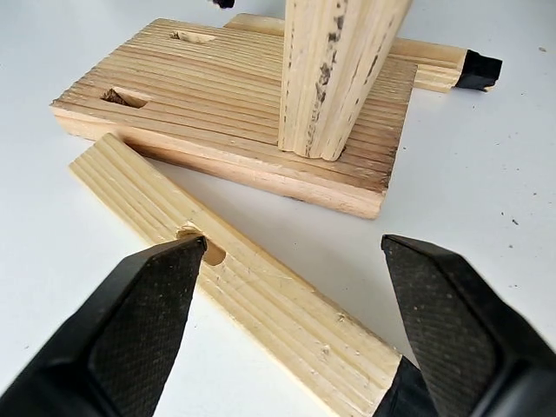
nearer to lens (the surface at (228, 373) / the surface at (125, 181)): the surface at (228, 373)
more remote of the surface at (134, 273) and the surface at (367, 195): the surface at (367, 195)
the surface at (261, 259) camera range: 13.1 cm
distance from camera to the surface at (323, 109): 11.6 cm
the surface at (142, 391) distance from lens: 6.0 cm
